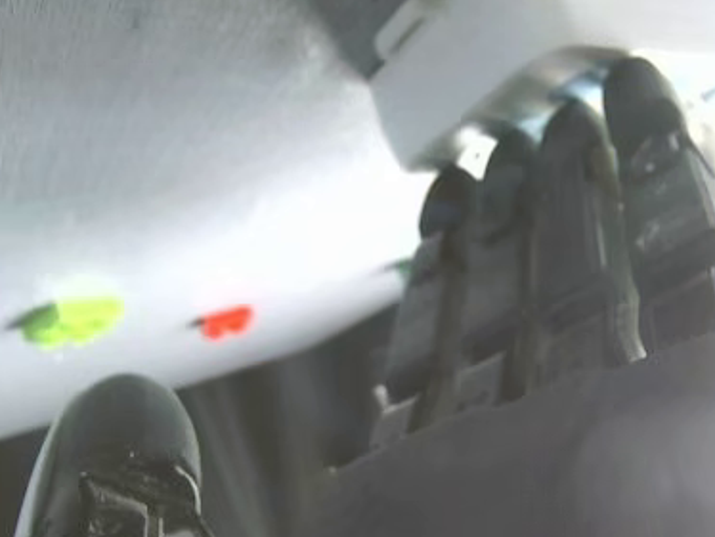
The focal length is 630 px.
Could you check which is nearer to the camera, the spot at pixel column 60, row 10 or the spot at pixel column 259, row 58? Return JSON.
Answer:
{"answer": "spot at pixel column 60, row 10"}
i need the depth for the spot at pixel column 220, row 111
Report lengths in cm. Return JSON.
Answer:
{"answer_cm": 20.6}
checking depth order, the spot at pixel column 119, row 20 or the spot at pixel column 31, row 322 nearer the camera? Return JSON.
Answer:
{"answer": "spot at pixel column 119, row 20"}
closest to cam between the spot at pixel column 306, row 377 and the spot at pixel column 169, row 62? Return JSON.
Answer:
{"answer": "spot at pixel column 169, row 62"}
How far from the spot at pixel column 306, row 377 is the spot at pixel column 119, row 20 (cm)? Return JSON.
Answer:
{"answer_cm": 87.5}
